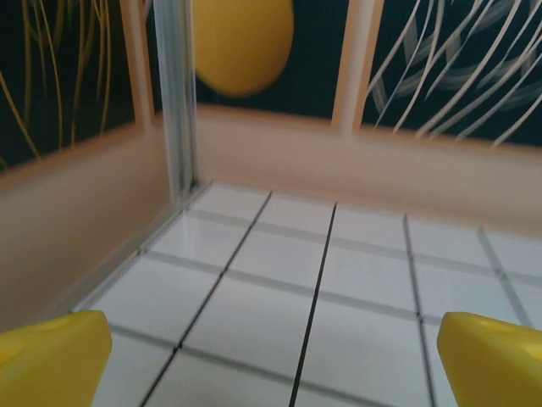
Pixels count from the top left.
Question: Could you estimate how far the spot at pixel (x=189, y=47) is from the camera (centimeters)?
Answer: Its depth is about 48.7 cm.

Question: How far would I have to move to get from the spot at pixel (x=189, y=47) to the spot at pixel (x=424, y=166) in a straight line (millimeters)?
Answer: Roughly 382 mm in a straight line.

